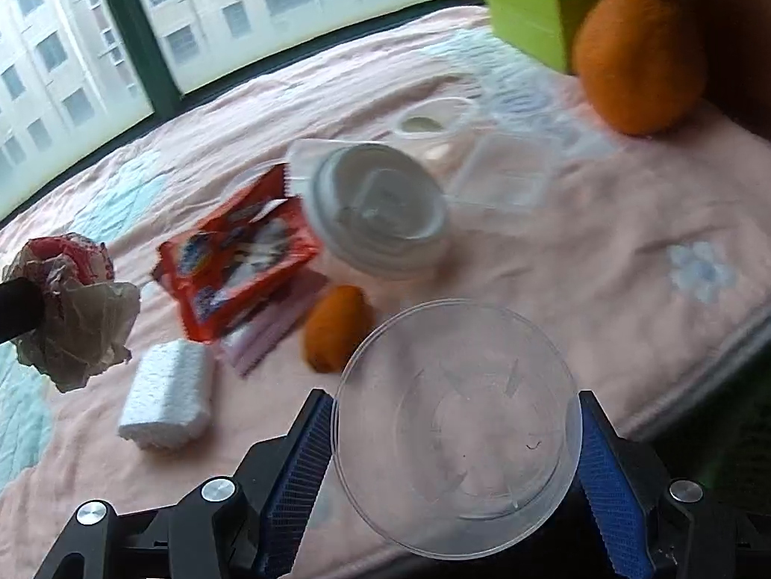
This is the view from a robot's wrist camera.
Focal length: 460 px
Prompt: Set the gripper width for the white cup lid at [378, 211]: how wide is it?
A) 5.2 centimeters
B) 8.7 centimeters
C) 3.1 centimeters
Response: B)

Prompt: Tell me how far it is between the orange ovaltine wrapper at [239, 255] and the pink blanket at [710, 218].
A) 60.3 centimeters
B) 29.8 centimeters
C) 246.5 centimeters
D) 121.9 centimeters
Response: B)

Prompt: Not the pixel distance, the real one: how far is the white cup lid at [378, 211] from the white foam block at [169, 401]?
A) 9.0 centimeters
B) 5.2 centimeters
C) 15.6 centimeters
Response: C)

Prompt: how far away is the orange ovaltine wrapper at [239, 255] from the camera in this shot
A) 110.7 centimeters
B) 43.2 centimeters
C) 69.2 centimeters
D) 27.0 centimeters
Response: D)

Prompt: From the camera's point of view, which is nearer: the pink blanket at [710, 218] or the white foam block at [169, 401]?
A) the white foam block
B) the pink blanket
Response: A)

